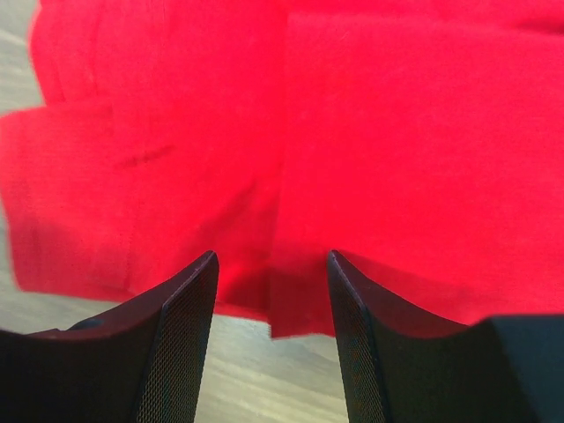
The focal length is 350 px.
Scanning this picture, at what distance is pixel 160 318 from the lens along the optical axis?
8.4 cm

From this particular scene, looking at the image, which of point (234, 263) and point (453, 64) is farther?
point (234, 263)

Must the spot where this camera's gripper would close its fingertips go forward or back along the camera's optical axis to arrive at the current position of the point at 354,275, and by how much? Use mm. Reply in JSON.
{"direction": "back", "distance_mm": 35}

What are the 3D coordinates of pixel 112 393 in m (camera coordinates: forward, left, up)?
(0.062, 0.031, -0.033)

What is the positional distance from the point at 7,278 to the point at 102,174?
0.342 feet

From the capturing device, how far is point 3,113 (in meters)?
0.219

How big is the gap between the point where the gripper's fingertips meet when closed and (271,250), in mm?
21

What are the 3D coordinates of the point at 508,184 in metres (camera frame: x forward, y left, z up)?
(0.141, -0.092, 0.012)

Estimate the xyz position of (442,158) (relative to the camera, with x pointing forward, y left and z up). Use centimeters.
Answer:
(14.5, -6.7, 2.3)

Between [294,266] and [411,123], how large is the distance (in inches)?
3.23

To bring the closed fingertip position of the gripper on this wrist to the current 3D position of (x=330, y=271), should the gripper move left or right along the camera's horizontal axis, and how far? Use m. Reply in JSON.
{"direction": "right", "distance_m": 0.025}

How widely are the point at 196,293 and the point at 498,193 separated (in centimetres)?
12.6

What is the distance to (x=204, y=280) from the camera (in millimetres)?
126

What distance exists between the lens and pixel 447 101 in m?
0.141

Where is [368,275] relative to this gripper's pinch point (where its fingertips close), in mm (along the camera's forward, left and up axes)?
(7, -44, -8)

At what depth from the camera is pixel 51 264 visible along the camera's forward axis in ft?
0.678

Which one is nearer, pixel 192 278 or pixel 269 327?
pixel 192 278

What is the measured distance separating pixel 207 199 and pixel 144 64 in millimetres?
79

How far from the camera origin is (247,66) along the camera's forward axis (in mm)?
172

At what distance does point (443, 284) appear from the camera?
0.489ft

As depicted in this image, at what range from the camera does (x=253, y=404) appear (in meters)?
0.191

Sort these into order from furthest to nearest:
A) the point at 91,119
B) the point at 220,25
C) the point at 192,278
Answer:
1. the point at 91,119
2. the point at 220,25
3. the point at 192,278

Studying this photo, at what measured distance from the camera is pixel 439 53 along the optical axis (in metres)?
0.138

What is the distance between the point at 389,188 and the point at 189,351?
103 mm

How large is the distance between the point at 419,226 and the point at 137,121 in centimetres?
15.5

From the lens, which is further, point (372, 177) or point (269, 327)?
point (269, 327)

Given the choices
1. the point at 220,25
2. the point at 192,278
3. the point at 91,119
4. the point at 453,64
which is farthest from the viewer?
the point at 91,119
